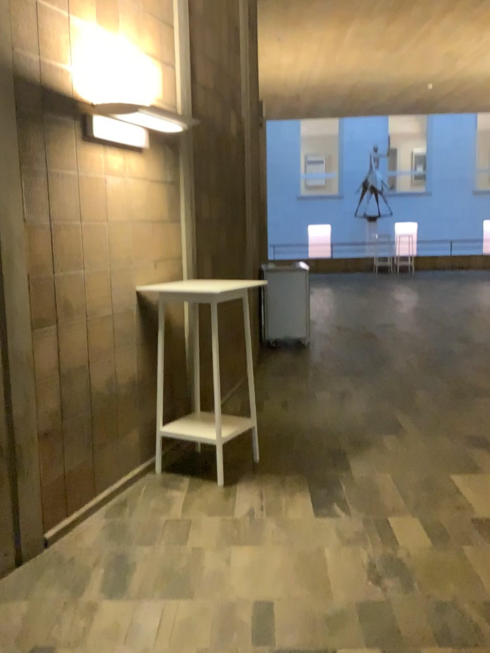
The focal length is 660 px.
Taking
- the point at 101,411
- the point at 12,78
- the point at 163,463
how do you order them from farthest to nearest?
the point at 163,463, the point at 101,411, the point at 12,78

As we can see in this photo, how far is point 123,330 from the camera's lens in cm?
380

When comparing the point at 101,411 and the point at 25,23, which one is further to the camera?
the point at 101,411

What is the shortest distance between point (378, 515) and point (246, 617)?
42.4 inches

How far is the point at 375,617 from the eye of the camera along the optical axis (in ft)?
8.37

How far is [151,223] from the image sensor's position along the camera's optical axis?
13.4 ft

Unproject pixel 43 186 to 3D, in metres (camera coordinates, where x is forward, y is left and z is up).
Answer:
(3.08, 0.95, 0.66)

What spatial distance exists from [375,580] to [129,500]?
1.48m

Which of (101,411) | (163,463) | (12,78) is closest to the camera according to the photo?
(12,78)

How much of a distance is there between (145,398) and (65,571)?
134 centimetres

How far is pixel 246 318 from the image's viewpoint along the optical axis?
435 centimetres

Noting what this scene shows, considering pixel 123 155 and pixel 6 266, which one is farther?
pixel 123 155

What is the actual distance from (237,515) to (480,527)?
3.94 feet

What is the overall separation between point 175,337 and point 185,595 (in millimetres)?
1908

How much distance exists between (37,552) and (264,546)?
1.06 metres

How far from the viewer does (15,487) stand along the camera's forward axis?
2969 millimetres

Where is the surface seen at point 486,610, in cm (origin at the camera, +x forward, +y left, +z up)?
(258, -93, -110)

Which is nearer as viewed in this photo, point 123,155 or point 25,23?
point 25,23

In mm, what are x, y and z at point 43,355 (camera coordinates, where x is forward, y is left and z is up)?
(3140, 968, -140)

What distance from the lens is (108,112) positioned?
352cm

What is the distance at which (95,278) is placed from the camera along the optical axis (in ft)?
11.5

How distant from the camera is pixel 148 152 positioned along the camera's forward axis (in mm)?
3979

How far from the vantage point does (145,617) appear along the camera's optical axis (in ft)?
8.45
